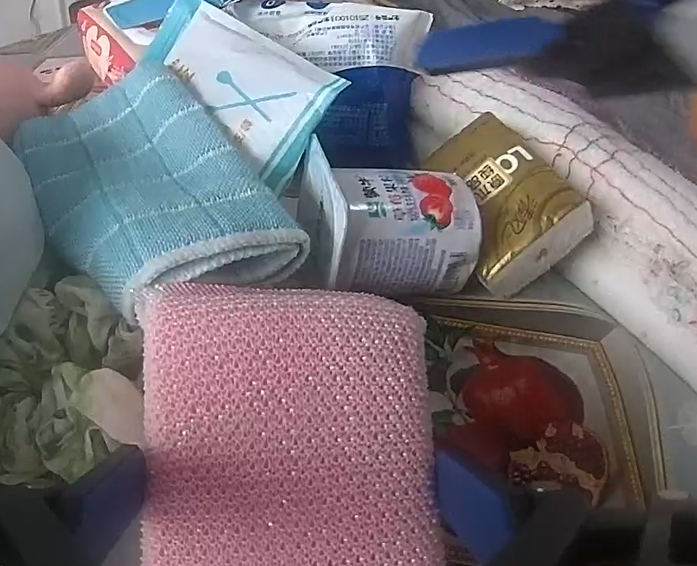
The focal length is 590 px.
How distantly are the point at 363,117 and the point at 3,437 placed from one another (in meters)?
0.225

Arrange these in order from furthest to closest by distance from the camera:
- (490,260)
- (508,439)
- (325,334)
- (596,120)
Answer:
(596,120) > (490,260) > (508,439) > (325,334)

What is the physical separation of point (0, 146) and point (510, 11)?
41.4cm

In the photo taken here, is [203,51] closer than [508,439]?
No

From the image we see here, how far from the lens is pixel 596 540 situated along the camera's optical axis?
0.276ft

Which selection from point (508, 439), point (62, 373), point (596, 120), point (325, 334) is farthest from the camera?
point (596, 120)

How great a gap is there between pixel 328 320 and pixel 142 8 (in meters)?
0.293

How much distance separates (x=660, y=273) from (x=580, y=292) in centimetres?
4.3

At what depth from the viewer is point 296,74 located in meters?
0.231

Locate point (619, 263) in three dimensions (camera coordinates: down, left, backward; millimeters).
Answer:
(-10, -123, -249)

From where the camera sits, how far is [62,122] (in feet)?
0.829

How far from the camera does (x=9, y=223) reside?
7.24 inches

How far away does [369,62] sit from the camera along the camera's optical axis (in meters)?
0.287

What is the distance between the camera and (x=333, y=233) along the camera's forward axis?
20.8 centimetres

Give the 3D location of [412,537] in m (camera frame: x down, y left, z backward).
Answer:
(0.060, -0.016, -0.132)

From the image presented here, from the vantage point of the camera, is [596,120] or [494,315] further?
[596,120]

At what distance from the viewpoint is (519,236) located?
0.232m

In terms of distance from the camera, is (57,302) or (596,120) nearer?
(57,302)

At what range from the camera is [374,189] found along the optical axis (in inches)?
8.69

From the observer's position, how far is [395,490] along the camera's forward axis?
134mm

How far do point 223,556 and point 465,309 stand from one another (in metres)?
0.154

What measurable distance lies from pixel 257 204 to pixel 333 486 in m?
0.103

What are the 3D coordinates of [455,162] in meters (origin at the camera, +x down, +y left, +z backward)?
(-0.055, -0.049, -0.268)
